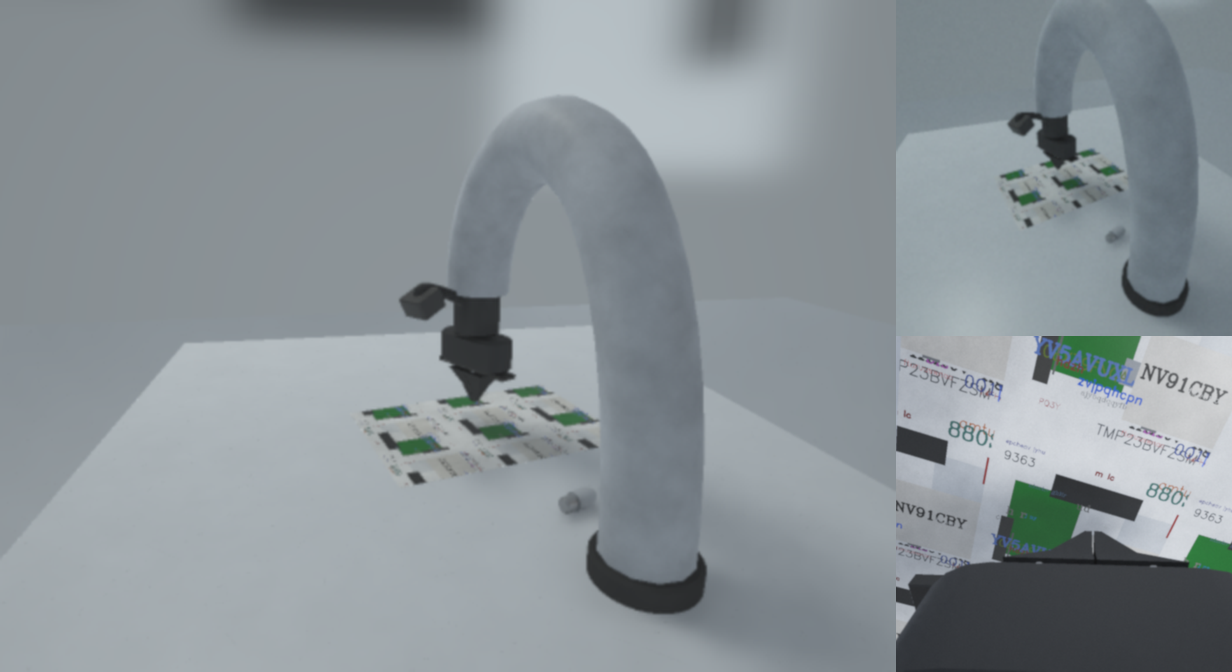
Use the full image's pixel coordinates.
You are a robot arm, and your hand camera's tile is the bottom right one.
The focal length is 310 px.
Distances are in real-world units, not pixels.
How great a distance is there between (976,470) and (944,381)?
0.046 meters

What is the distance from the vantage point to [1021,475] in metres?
0.171

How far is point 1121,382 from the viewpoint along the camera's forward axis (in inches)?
5.75

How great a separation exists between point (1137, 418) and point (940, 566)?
0.148 meters

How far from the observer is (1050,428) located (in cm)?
15.8

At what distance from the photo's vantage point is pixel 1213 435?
0.499 ft

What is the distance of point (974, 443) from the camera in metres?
0.166

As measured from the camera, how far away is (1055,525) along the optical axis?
182 mm

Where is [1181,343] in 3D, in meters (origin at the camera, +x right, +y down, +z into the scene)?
(0.052, -0.071, 0.137)

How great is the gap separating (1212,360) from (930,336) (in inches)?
5.06

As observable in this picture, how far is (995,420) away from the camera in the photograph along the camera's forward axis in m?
0.160

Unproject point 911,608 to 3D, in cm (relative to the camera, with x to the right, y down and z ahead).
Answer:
(-10.4, 7.1, 22.0)

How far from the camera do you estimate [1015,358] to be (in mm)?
146

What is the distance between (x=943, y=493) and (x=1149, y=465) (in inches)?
4.50

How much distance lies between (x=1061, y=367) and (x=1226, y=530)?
0.125m

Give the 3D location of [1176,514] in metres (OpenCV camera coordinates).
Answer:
(0.063, 0.006, 0.173)

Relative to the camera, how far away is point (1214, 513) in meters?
0.170
